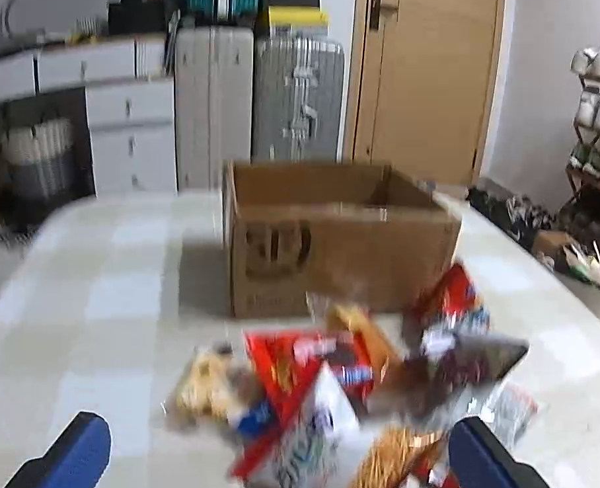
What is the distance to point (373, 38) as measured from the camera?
229.0 centimetres

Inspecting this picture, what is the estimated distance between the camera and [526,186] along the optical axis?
8.246 ft

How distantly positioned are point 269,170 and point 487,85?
2.793 meters

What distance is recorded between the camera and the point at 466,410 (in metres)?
0.238

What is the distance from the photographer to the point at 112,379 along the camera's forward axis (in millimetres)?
300

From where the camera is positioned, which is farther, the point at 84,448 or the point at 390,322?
the point at 390,322

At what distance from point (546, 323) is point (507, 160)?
269.7 centimetres

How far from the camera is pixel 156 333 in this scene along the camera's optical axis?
36.0 centimetres

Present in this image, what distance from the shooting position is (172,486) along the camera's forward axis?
22.0cm

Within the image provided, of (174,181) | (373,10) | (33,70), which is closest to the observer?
(33,70)

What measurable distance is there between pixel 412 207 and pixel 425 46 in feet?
7.945

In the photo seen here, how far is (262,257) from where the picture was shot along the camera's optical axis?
0.356m

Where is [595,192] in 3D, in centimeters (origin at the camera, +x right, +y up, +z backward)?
(153.8, 33.3, -170.0)

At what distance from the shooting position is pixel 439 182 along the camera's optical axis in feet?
9.542

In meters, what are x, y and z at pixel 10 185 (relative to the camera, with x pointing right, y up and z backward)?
(-1.457, 0.356, -1.671)

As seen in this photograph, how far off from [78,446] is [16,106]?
2.013 m

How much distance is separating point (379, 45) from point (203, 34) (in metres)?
1.287

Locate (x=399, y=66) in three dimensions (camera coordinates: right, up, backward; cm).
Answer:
(64.5, 117.1, -241.8)

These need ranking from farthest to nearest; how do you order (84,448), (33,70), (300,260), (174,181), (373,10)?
(373,10) → (174,181) → (33,70) → (300,260) → (84,448)

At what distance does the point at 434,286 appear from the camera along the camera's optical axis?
15.42 inches

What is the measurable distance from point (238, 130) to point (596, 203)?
1.796 m

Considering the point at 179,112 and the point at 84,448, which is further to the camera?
the point at 179,112

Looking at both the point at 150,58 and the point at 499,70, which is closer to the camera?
the point at 150,58
